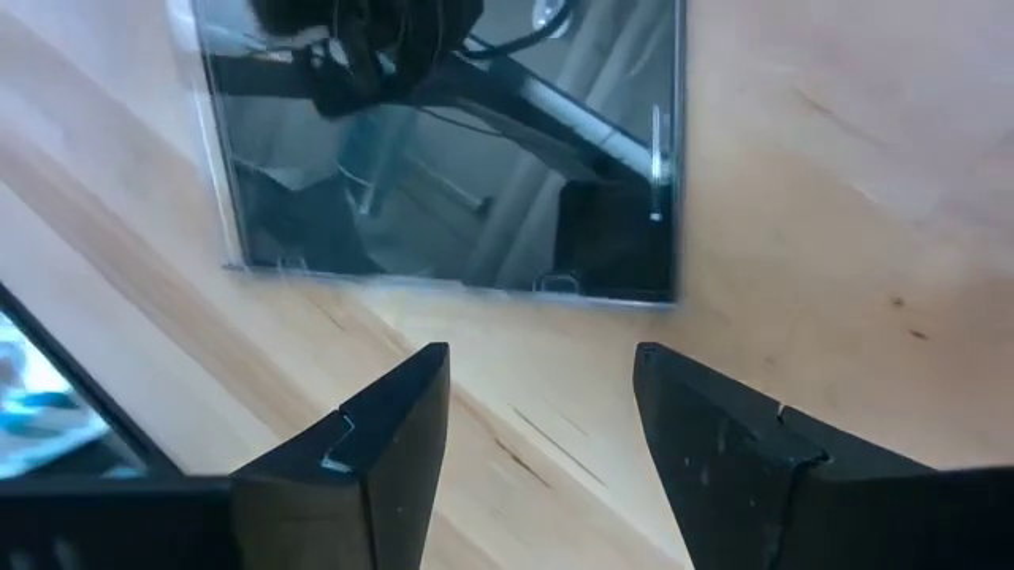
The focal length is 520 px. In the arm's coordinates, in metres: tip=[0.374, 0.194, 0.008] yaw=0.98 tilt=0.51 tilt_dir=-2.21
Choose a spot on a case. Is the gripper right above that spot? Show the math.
Case: pixel (460, 143)
Where the gripper would land: (572, 354)
Offset right in the image ~ -0.031 m
Offset up in the image ~ 0.046 m
Image right, in the arm's axes = (cos(yaw), sin(yaw)) = (cos(0.98), sin(0.98)) = (0.557, 0.830)
Image up, in the arm's axes = (-sin(yaw), cos(yaw)) = (-0.830, 0.557)
Move = offset right * image right + offset up * image up = -0.031 * (0.557, 0.830) + 0.046 * (-0.830, 0.557) = (-0.055, 0.000) m
Target = tip + move = (0.374, 0.194) + (-0.055, 0.000) = (0.319, 0.194) m
Distance to move = sqrt((-0.055)**2 + 0.000**2) = 0.055 m
Lined up (within 0.02 m)? 0.055 >= 0.02, so no
